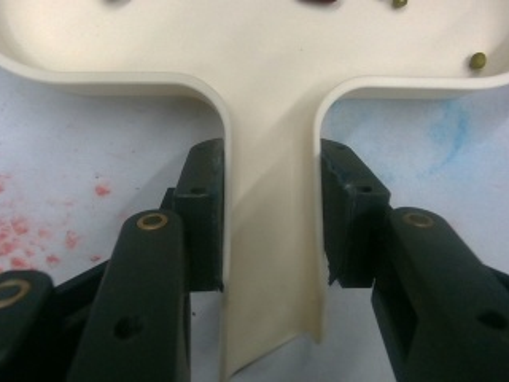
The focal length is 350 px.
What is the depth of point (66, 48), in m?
0.101
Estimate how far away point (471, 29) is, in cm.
10.5
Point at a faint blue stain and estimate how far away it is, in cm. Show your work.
Location: (449, 131)
Endpoints: (428, 136), (466, 139)
Size in the image = √((466 − 428)² + (139 − 136)²) = 38 px
True size ≈ 1.3 cm
Distance = focal length × true size ÷ size in the image = 350 × 1.3 ÷ 38 = 12.0 cm
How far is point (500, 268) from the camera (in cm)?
11.2
